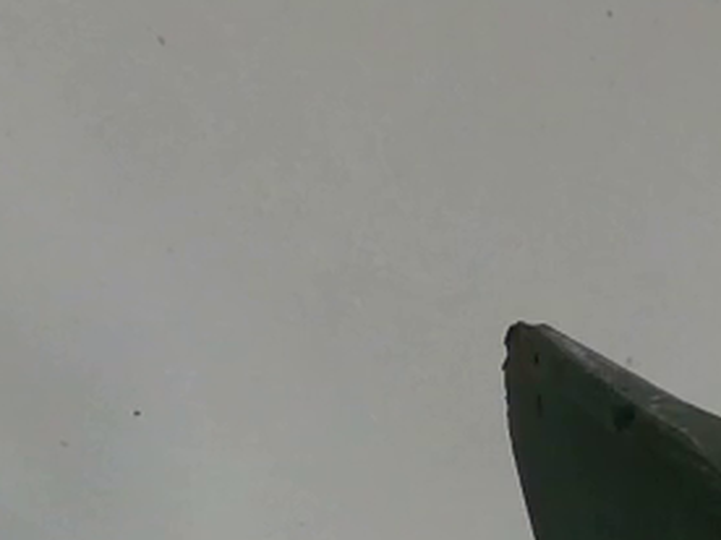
**How far does the point at x=278, y=361 lie from the point of view of this shot?
1. 7.3 in 2. 12.5 in**
2

**Could you figure out which of the point at x=583, y=510 and the point at x=35, y=144 is farther away?
1. the point at x=35, y=144 2. the point at x=583, y=510**
1

**Less than 7 in between the lens and the point at x=58, y=460?
1. Yes 2. No**
2

**For this image, determine the depth of the point at x=66, y=165.
1. 19.8 in 2. 11.7 in 3. 33.6 in**
2

**Can you tell if the point at x=476, y=447 is more than 7 in away from the camera?
1. No 2. Yes**
2

